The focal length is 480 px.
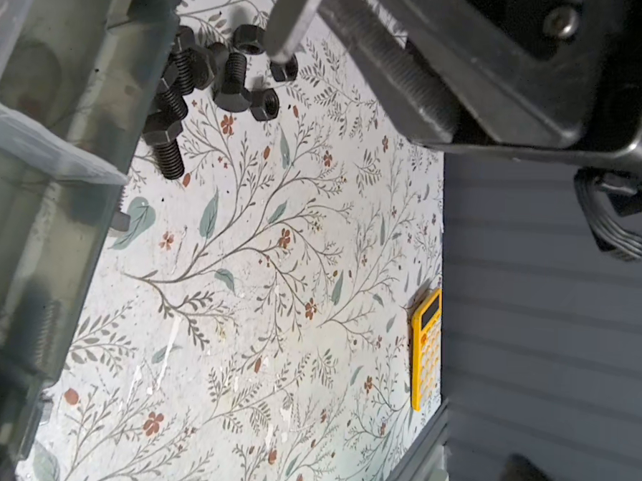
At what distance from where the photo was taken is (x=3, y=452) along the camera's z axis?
167 mm

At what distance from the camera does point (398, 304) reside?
0.613 metres

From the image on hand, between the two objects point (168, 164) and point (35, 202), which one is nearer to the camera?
point (35, 202)

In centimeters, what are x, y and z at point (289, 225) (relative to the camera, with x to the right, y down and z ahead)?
(-2.8, -1.2, 39.3)

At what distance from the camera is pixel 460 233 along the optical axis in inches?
30.60

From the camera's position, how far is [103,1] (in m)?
0.226

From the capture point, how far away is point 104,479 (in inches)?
10.14

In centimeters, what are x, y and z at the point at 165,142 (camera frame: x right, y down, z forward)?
(-8.4, -4.9, 24.8)

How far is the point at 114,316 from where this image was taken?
0.252 meters

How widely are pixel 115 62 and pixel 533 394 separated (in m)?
0.738

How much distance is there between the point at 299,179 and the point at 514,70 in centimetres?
29.2

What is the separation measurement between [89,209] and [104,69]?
0.237 feet

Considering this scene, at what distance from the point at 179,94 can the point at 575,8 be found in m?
0.201

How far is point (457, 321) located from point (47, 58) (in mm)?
713

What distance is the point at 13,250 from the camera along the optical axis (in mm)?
200

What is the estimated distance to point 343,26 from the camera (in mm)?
126

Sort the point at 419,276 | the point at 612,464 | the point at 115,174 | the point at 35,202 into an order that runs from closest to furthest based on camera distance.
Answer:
the point at 115,174
the point at 35,202
the point at 419,276
the point at 612,464

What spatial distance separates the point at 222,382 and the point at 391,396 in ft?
1.080

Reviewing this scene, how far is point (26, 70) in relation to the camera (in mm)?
196

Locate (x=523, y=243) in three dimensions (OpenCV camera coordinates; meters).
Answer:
(0.281, 0.000, 0.737)

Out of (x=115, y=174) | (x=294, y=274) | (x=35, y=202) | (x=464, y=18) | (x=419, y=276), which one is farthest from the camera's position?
(x=419, y=276)

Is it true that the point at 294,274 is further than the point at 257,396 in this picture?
Yes

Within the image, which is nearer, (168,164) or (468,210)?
(168,164)
